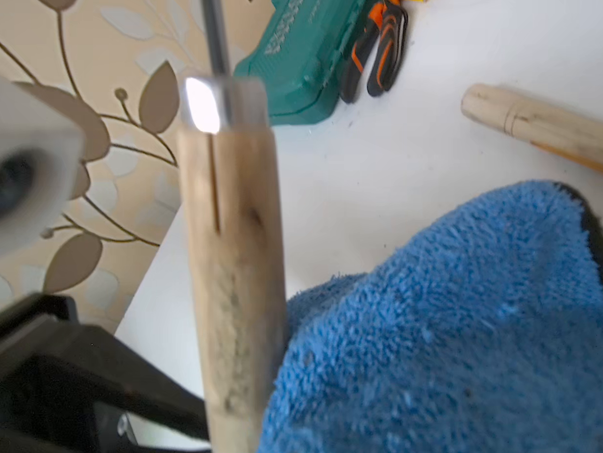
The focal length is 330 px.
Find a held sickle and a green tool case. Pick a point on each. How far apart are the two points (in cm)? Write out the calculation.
Held sickle: at (232, 287), depth ≈ 7.8 cm
Green tool case: at (305, 48), depth ≈ 36.7 cm
Gap in the image plane ≈ 23.3 cm
Depth gap = 36.7 - 7.8 = 28.9 cm
Straight-line distance = √(gap in the image plane² + depth gap²) = √(23.3² + 28.9²) = 37.1 cm
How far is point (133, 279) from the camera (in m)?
0.620
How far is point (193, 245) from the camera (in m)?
0.079
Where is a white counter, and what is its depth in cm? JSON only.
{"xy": [571, 43], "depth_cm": 24.6}
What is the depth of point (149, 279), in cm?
54.6
